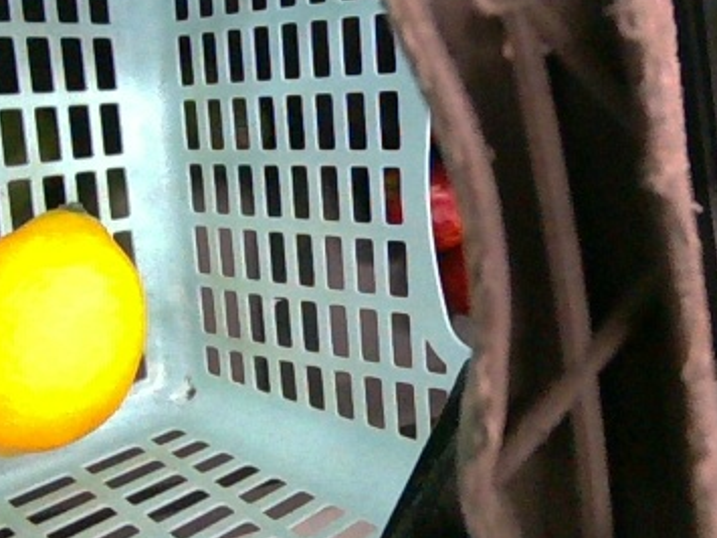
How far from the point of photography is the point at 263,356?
1.118 feet

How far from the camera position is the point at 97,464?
0.329m

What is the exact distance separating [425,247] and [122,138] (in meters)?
0.140

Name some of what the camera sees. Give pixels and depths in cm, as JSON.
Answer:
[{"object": "lemon", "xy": [41, 334], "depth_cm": 26.9}]

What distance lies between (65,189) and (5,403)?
89 mm

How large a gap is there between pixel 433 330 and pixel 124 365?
109 mm

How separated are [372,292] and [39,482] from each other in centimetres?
14.5

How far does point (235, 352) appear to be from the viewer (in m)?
0.349

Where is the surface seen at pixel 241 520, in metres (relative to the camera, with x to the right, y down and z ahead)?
(-0.040, 0.087, 0.291)

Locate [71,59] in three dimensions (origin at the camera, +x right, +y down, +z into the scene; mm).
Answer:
(-111, -81, 318)

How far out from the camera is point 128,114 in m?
0.333

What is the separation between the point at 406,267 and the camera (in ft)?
0.922

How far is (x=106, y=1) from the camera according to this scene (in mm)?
324

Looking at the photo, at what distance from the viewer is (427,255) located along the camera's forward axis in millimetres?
273

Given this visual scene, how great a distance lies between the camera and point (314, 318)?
318mm
